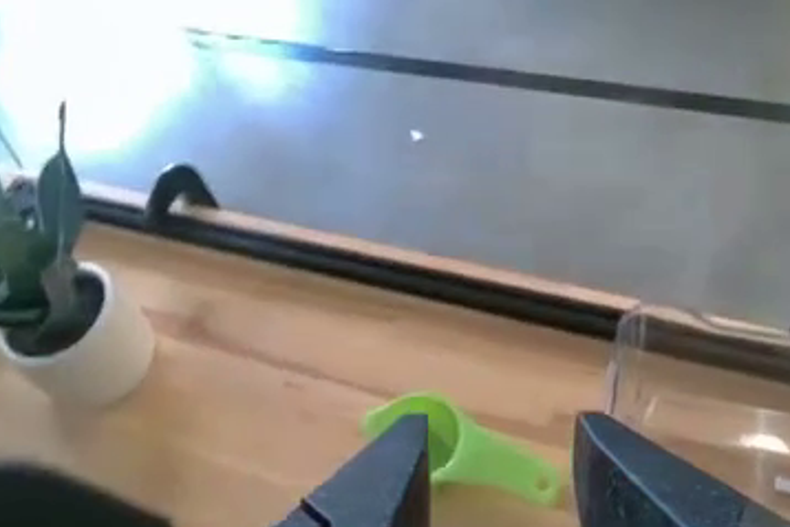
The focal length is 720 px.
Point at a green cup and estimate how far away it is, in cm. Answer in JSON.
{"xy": [475, 459], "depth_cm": 48.5}
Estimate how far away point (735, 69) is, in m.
1.94
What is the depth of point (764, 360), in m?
0.52
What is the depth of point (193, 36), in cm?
246.3
